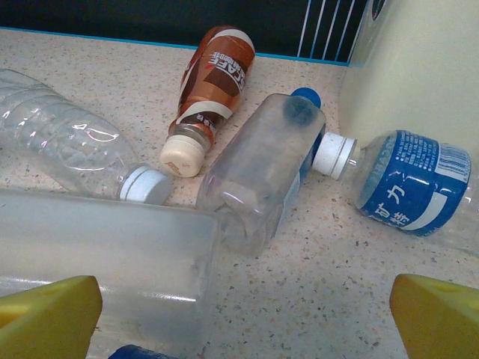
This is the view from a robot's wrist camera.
Which item is farther from the fingertips of the robot's gripper, the frosted bottle at <98, 247> or the brown bottle at <213, 83>? Format: JSON
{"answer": "brown bottle"}

Does a 5.5 centimetres forward stroke of the gripper leave the fingertips short of the blue-labelled bottle at <408, 183>? Format: JSON
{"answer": true}

Horizontal centring check: should the blue-labelled bottle at <408, 183> move left or right, with the camera held still? Format: JSON
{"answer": "left"}

